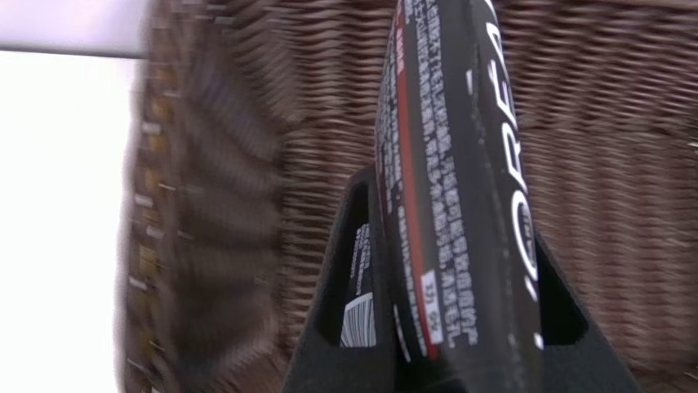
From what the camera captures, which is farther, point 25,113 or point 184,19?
point 25,113

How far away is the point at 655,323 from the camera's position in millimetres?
254

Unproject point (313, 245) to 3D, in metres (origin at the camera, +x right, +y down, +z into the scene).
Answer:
(-0.017, 0.024, 0.256)

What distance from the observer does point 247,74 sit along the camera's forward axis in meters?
0.217

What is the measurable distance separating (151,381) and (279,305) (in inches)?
3.79

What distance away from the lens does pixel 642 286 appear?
25.8 centimetres

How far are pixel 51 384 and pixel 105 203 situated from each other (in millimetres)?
86

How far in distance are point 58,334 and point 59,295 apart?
18 mm

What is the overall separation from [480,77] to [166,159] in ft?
0.385

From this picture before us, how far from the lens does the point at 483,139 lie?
2.68 inches

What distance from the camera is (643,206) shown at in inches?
10.56

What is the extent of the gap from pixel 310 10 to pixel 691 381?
24.9 cm

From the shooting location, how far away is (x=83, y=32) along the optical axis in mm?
269

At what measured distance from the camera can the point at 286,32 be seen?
0.697ft

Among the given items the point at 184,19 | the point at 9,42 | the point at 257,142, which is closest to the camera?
the point at 184,19

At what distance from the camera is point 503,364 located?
0.062 meters

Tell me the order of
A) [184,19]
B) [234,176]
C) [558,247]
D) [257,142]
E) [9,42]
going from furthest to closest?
1. [9,42]
2. [558,247]
3. [257,142]
4. [234,176]
5. [184,19]

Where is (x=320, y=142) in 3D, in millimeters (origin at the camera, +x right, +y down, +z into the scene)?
(-14, -27, 268)

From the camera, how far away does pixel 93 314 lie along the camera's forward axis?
0.255m

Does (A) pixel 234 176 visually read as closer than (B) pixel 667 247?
Yes

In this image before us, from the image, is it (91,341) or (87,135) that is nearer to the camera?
(91,341)

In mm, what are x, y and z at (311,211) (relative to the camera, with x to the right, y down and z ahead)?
(-18, 7, 260)

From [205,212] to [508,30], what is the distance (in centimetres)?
13.7
